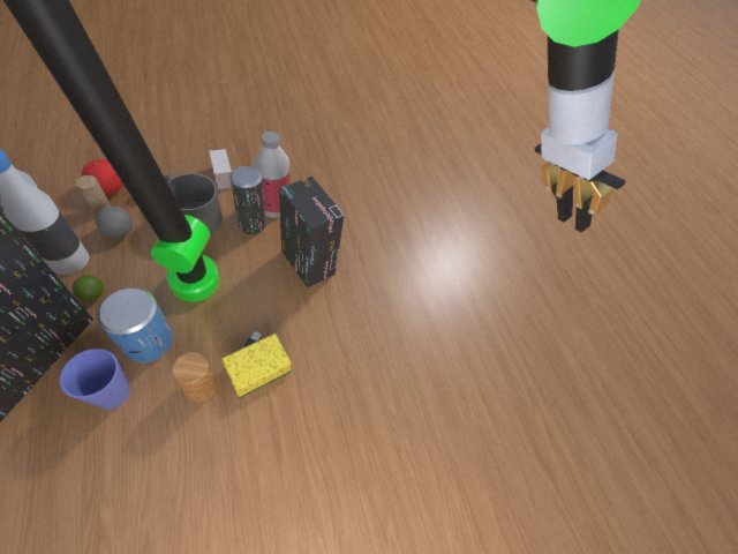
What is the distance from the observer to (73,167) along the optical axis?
83.6cm

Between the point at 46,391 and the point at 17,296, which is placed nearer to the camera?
the point at 17,296

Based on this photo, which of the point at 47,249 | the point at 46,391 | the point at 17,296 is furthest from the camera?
the point at 47,249

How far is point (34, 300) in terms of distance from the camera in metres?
0.546

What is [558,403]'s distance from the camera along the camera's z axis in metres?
0.715

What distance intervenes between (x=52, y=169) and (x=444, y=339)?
0.838m

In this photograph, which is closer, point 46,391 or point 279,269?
point 46,391

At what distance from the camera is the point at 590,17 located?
27.0cm

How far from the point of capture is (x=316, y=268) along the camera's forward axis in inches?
28.66

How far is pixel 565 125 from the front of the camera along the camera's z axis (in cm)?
34.7

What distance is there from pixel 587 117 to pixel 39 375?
0.764 metres

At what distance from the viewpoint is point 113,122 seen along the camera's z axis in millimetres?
450

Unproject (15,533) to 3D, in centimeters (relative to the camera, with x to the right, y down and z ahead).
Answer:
(-43.5, 31.6, 51.0)

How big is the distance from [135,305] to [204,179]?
0.982 ft

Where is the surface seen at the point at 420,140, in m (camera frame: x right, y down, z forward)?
(0.130, -0.347, 1.054)

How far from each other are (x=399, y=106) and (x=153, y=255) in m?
0.771

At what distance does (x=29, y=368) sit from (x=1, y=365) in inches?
1.91

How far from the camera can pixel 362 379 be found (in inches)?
26.98

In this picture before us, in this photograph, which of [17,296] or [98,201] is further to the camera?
[98,201]

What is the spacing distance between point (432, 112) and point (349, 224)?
1.571 ft

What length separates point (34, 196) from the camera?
23.24 inches

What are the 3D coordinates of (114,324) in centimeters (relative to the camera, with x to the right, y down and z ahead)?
(-34.3, 6.5, 56.0)

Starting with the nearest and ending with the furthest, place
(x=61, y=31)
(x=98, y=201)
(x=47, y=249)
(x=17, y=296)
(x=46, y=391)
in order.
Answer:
(x=61, y=31) → (x=17, y=296) → (x=46, y=391) → (x=47, y=249) → (x=98, y=201)
